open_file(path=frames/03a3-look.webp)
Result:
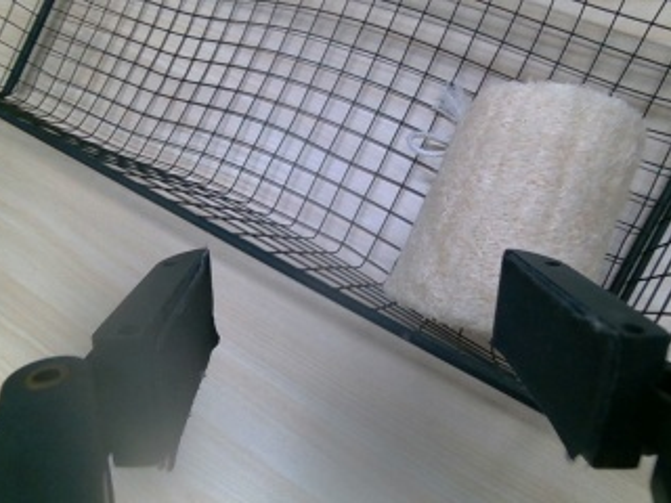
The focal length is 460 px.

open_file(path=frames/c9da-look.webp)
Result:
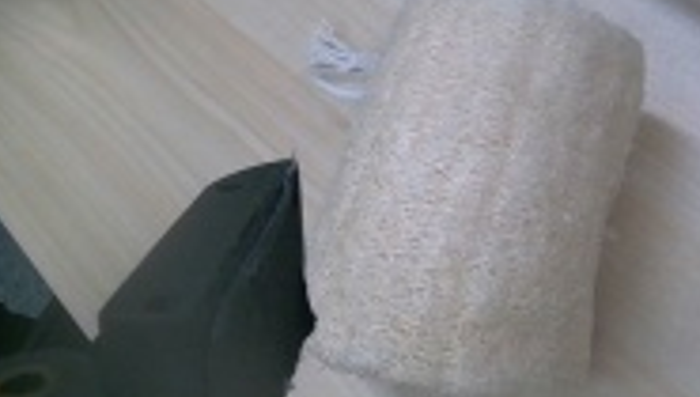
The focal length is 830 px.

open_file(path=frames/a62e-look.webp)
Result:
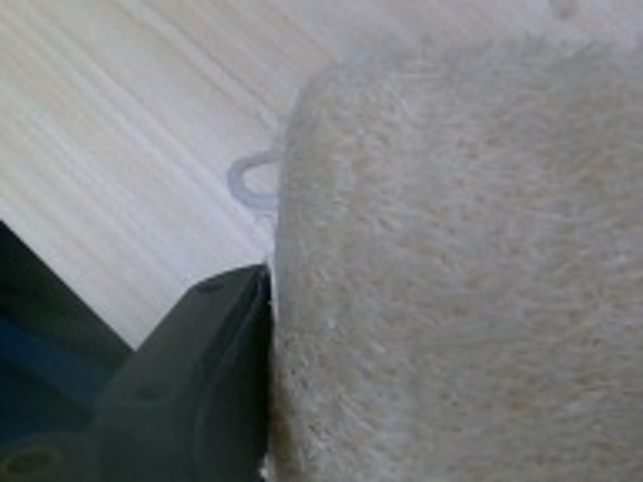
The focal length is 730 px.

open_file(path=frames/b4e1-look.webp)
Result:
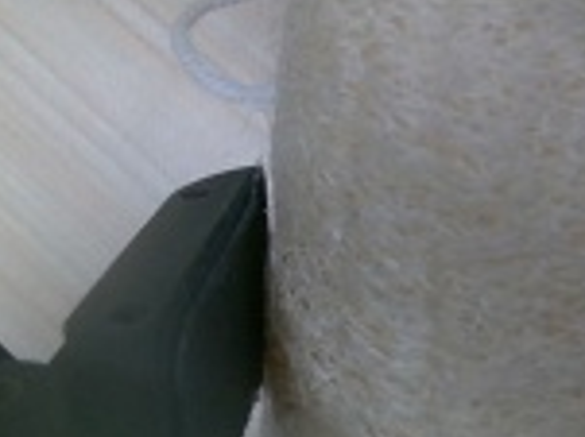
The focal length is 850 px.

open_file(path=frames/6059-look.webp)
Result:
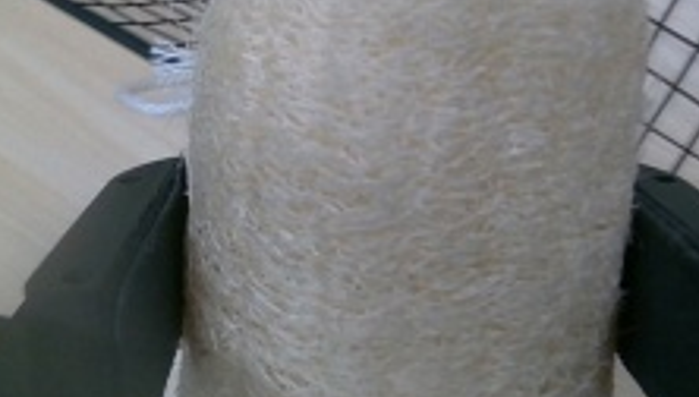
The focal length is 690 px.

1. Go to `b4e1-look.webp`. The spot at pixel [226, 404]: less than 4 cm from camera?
Nope
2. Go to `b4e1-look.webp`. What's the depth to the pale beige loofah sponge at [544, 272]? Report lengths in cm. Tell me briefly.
It's 7.2 cm away.
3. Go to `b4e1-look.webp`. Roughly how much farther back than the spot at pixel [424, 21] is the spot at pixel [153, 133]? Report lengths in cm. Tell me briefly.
That's about 9.5 cm.
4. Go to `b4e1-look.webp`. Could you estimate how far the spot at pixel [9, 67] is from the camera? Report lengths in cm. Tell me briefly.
Depth: 17.9 cm.
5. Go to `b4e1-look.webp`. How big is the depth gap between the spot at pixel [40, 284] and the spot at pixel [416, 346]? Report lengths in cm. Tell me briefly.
By about 11.5 cm.
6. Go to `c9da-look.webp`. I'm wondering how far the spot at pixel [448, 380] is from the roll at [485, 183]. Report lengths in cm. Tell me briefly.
Around 3.6 cm, point to point.
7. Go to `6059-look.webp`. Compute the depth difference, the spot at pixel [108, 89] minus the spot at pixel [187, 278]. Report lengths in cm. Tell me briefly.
Estimated 17.2 cm.
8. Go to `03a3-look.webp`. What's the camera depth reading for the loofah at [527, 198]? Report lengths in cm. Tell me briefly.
Around 13.4 cm.
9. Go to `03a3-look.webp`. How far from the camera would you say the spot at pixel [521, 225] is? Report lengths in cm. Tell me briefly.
About 13.2 cm from the camera.
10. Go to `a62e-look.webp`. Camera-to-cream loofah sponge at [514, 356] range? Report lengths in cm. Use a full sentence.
The camera is 7.2 cm from the cream loofah sponge at [514, 356].
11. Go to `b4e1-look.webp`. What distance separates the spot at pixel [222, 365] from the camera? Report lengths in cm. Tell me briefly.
It's roughly 8.3 cm from the lens.
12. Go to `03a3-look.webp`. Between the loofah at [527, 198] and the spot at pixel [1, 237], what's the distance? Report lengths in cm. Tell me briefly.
It's about 30.6 cm.
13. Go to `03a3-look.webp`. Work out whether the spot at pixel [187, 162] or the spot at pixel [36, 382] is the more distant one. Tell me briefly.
The spot at pixel [187, 162], by depth.
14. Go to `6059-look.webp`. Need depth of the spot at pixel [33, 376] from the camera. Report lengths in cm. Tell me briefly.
6.2 cm or so.
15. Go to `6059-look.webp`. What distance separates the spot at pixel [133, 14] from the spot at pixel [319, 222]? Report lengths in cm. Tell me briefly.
My estimate is 13.1 cm.
